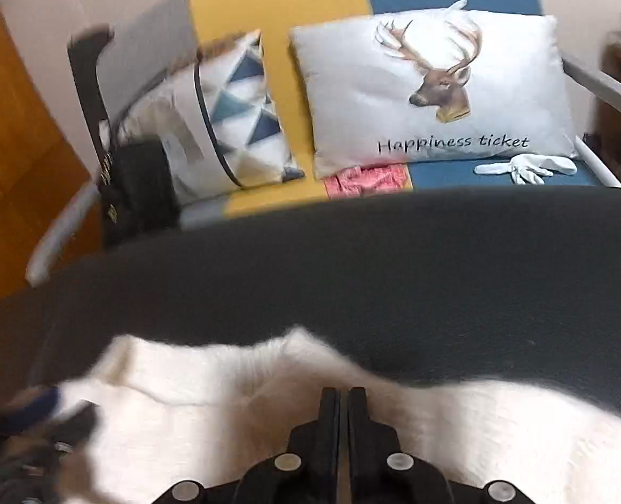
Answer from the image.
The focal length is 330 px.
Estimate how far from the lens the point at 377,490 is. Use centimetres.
5.9 centimetres or so.
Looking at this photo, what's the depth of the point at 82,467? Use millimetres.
Depth: 121 millimetres.
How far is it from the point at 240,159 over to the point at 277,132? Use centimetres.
About 9.0 centimetres apart.
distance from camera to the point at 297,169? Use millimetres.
About 657 millimetres.
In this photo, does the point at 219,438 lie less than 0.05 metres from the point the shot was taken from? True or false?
false
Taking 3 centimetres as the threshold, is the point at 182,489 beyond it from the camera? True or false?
true
